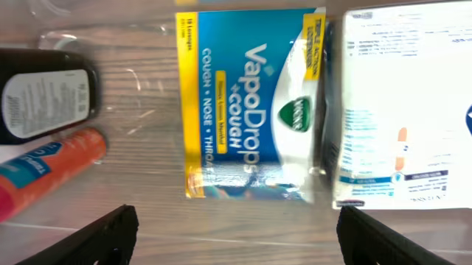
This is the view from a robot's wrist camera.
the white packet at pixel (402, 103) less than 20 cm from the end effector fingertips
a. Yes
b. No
a
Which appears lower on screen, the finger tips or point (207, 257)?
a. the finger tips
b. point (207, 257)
b
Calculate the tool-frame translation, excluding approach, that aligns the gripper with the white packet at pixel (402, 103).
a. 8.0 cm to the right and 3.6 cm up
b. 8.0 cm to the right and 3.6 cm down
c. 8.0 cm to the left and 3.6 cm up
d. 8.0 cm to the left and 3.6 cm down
a
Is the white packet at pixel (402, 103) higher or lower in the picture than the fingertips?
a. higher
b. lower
a
